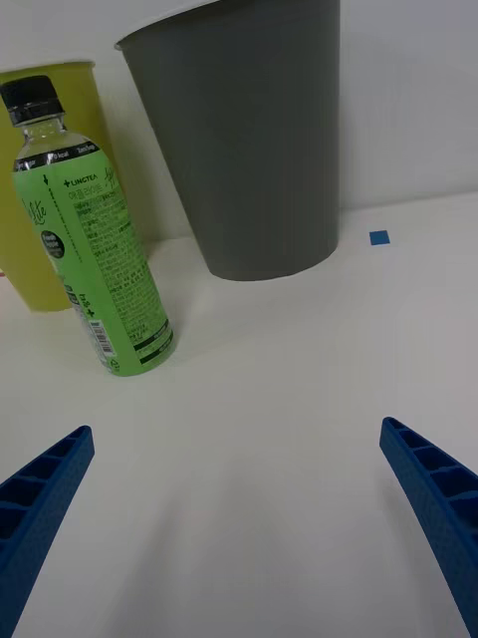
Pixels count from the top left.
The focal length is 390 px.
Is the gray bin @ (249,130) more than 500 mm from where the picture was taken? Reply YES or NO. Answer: NO
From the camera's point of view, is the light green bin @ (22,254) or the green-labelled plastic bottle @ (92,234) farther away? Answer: The light green bin is farther.
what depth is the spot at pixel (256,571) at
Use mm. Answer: About 169 mm from the camera.
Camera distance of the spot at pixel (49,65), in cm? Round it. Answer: 35 cm.
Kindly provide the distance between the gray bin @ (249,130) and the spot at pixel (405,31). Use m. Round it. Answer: Looks like 0.23 m.
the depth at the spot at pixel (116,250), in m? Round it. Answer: The spot at pixel (116,250) sits about 0.26 m away.
